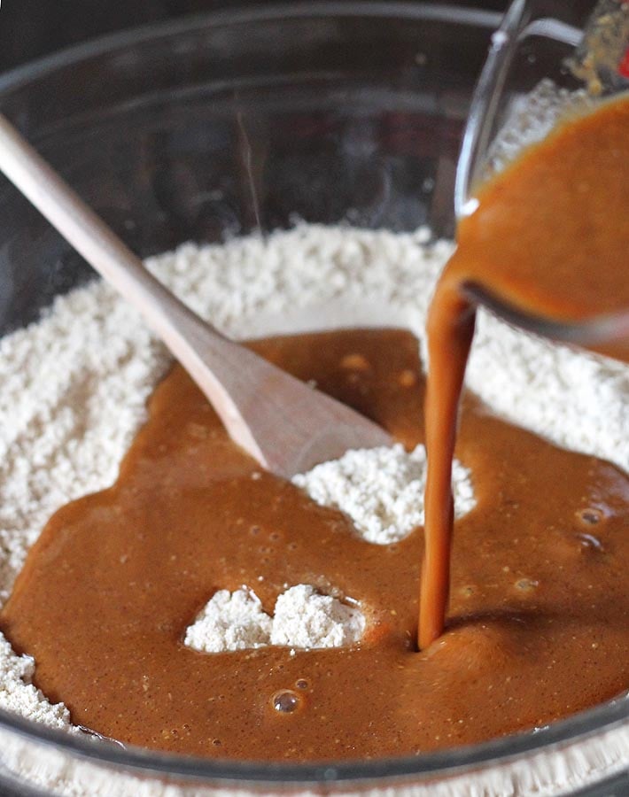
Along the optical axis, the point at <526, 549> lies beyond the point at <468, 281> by 79 millimetres.
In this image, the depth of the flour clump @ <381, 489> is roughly 573 millimetres.
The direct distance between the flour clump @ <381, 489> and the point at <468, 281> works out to 122 millimetres.
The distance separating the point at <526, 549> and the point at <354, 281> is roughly 149 millimetres.
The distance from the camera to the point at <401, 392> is 617 millimetres.
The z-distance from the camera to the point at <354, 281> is 651 millimetres.
